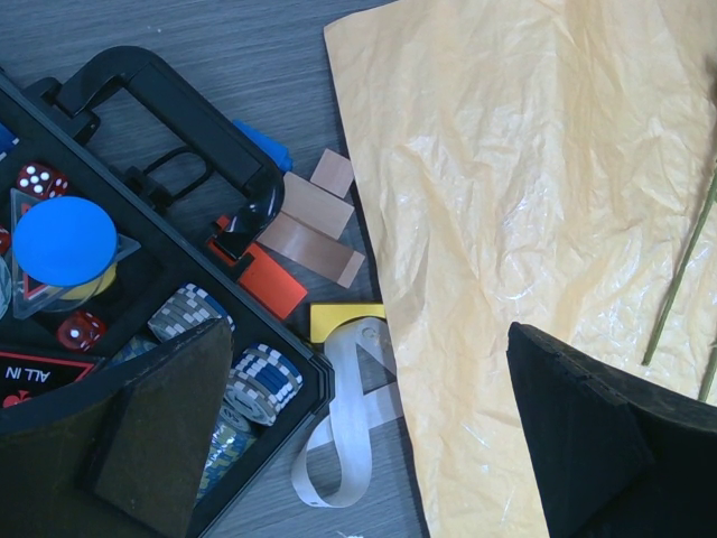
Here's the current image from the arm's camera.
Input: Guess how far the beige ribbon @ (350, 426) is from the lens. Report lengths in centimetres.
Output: 32.1 cm
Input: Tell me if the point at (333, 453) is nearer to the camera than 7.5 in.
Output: no
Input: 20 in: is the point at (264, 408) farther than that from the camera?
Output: no
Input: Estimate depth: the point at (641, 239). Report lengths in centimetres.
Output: 36.0 cm
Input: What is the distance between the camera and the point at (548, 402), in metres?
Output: 0.113 m
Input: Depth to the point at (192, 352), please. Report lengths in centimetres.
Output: 12.0 cm
